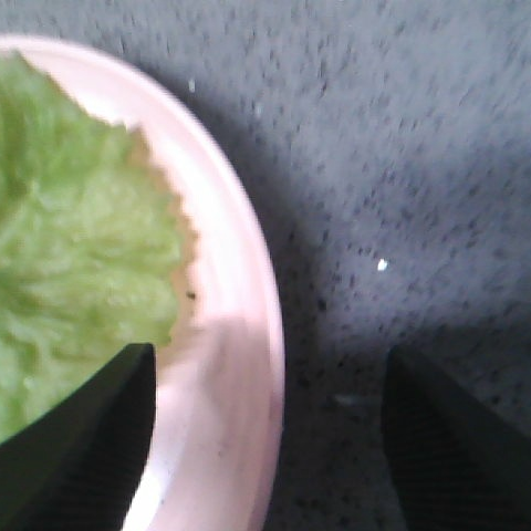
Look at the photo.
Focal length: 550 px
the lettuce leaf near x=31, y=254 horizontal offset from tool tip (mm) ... 67 left
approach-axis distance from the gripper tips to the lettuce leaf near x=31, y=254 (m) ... 0.04
